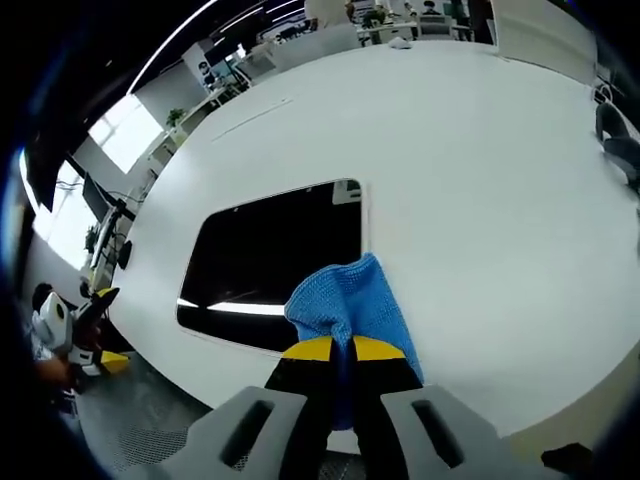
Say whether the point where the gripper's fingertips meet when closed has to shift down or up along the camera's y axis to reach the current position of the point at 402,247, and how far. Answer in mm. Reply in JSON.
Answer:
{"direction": "up", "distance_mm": 53}

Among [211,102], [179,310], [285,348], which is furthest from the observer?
[211,102]

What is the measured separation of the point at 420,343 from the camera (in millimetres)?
120

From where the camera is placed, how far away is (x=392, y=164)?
0.664ft

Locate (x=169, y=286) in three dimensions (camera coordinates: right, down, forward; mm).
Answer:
(-240, 63, 241)

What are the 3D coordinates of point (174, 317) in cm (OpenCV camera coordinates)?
(-20.6, 9.7, 20.8)

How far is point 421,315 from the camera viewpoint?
12.9cm

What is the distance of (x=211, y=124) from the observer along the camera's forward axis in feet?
2.122

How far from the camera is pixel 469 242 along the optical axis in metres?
0.139

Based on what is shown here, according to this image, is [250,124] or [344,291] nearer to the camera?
[344,291]

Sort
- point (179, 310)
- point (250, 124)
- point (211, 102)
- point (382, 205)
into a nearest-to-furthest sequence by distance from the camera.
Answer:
point (382, 205) < point (179, 310) < point (250, 124) < point (211, 102)

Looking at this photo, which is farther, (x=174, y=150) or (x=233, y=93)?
(x=174, y=150)

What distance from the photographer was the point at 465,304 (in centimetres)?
12.1

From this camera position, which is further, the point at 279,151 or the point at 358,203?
the point at 279,151

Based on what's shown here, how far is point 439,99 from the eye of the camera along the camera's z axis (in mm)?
243

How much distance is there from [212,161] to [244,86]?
3809 millimetres

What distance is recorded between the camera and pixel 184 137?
2.683 m

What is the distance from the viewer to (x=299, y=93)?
42.8 centimetres

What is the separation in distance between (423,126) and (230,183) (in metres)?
0.293

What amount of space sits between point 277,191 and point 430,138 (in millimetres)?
193

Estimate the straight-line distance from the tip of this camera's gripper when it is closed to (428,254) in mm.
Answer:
80

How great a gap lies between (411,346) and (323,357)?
0.183ft

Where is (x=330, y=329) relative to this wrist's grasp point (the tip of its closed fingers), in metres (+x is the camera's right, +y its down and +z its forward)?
(-0.012, -0.009, -0.019)

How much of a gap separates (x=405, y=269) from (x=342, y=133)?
207mm

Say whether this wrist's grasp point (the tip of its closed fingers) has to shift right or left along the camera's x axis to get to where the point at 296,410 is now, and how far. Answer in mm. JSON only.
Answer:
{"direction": "left", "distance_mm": 22}

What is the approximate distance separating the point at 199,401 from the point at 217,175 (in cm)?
36.1

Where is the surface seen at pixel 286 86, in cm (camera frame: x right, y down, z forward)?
(-14.3, -50.1, 52.2)
